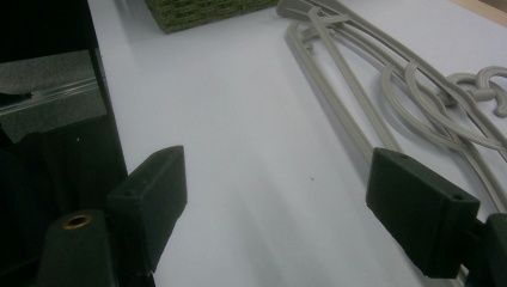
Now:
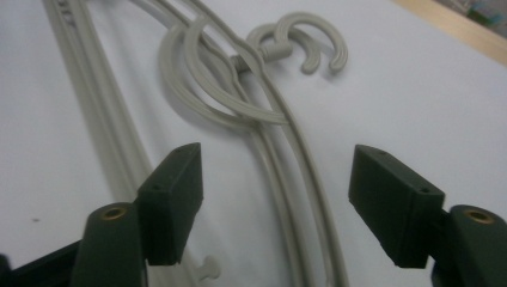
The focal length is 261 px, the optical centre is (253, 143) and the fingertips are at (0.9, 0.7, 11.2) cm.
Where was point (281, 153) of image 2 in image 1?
[492, 173]
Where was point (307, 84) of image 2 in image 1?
[502, 125]
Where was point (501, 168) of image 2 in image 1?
out of view
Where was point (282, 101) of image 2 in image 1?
[500, 133]
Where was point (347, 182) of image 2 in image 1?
out of view
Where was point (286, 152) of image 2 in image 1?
[496, 173]
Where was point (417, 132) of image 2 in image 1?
out of view
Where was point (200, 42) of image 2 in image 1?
[415, 81]
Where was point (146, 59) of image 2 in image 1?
[364, 85]
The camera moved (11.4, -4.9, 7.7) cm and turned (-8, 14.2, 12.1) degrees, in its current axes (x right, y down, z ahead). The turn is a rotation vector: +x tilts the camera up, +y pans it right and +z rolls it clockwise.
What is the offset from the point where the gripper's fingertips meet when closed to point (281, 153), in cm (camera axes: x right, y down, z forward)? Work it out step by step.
Match in image 1: (492, 173)
Lens distortion: small
Corrected for the turn = (492, 173) rotated by (8, -14.2, -12.1) degrees = (392, 98)
Disparity in x = 392 - 281 = 111 px
Pixels from centre = 392 - 253 = 139 px
Depth = (focal length · move right - pixels from centre · move ahead) / disparity = (261 · 11.4 - 139 · 7.7) / 111 = (2975.4 - 1070.3) / 111 = 1905.1 / 111 = 17.2 cm
Right of the camera = (x - centre x) · depth / focal length = (281 - 253) · 17.2 / 261 = 1.8 cm
Down from the camera = (y - centre y) · depth / focal length = (153 - 143) · 17.2 / 261 = 0.7 cm
Offset = (right, down, depth) - fingertips = (1.8, 0.7, 17.2) - (0.9, 0.7, 11.2) = (0.9, 0.0, 6.0) cm
Between the fingers? no
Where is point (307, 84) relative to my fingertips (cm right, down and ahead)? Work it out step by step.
Match in image 1: (502, 125)
Lens distortion: small
Corrected for the turn = (502, 125) rotated by (8, -14.2, -12.1) degrees = (395, 55)
Disparity in x = 395 - 307 = 88 px
Pixels from centre = 395 - 253 = 142 px
Depth = (focal length · move right - pixels from centre · move ahead) / disparity = (261 · 11.4 - 142 · 7.7) / 88 = (2975.4 - 1093.4) / 88 = 1882 / 88 = 21.4 cm
Right of the camera = (x - centre x) · depth / focal length = (307 - 253) · 21.4 / 261 = 4.4 cm
Down from the camera = (y - centre y) · depth / focal length = (84 - 143) · 21.4 / 261 = -4.8 cm
Offset = (right, down, depth) - fingertips = (4.4, -4.8, 21.4) - (0.9, 0.7, 11.2) = (3.5, -5.5, 10.2) cm
Between the fingers? no
